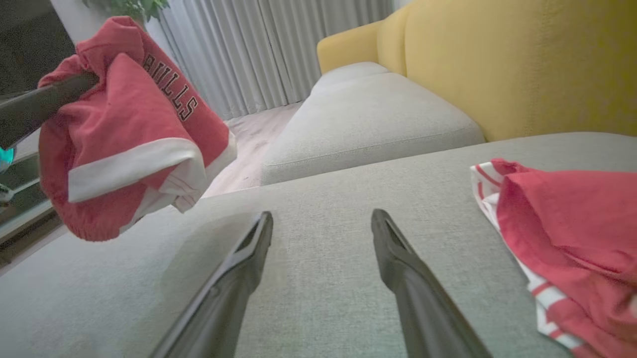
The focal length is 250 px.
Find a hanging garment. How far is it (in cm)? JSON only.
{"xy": [135, 130], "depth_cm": 17.6}
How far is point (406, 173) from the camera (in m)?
0.332
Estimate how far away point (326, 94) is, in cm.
112.4
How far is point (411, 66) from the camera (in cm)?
121.3
